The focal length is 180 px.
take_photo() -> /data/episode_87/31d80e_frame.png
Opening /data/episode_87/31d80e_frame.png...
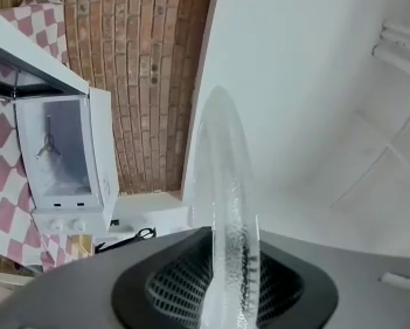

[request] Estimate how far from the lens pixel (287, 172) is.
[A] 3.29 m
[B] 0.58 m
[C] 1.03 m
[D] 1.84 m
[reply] D
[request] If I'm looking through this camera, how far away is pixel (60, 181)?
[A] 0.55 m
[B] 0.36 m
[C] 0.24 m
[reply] A
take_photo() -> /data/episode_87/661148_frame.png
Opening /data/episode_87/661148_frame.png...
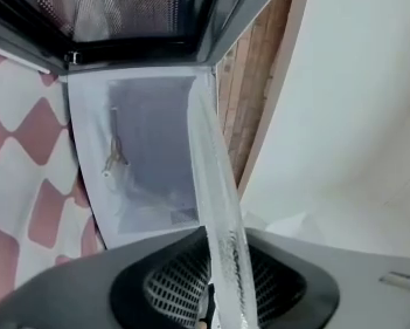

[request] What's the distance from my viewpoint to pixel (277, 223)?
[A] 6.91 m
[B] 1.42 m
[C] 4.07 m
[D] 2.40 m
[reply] B
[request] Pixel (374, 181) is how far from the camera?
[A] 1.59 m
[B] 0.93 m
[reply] A
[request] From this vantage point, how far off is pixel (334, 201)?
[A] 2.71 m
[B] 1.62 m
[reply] B
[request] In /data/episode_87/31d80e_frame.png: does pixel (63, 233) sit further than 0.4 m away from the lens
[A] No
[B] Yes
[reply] B
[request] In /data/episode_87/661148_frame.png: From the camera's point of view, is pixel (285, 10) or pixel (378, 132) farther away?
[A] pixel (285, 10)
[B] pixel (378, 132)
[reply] B
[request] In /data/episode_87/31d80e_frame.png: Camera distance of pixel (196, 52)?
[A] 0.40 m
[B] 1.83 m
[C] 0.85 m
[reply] C
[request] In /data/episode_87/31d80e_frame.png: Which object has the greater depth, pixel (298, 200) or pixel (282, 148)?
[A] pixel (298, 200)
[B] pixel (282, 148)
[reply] A
